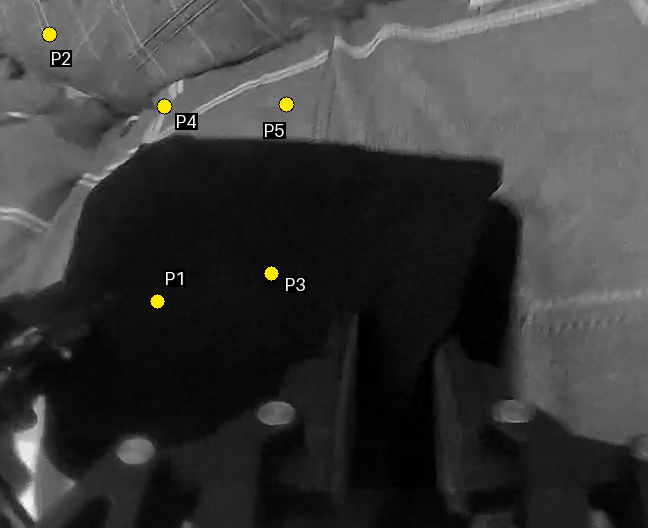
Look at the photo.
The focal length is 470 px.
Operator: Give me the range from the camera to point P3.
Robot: Approximately 15.7 cm
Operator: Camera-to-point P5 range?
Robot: Approximately 31.2 cm
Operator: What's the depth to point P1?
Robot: Approximately 16.8 cm
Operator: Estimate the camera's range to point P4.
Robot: Approximately 47.2 cm
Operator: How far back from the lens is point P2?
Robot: Approximately 50.4 cm
